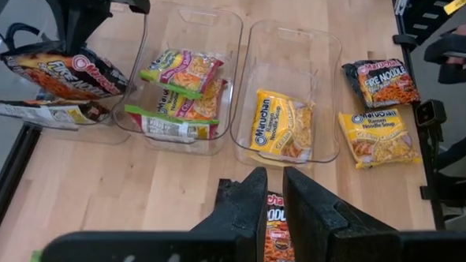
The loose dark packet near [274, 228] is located 12.4 in from the end effector's fingertips.
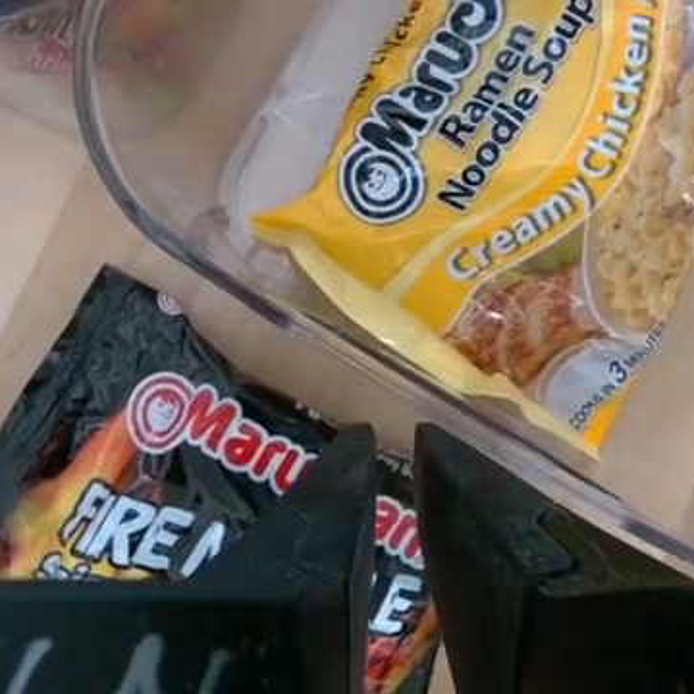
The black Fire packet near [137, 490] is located 3.7 in from the end effector's fingertips.
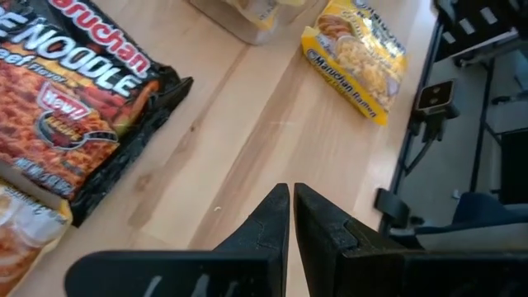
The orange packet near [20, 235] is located 5.5 in from the end effector's fingertips.
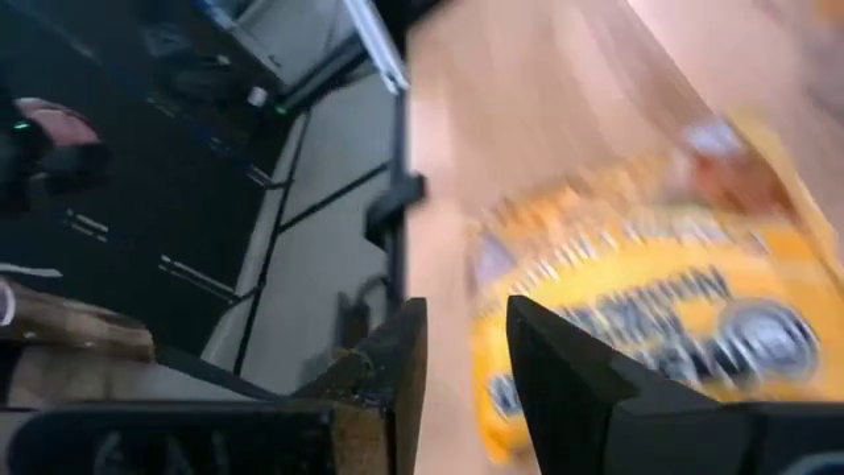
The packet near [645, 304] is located 2.8 in from the end effector's fingertips.
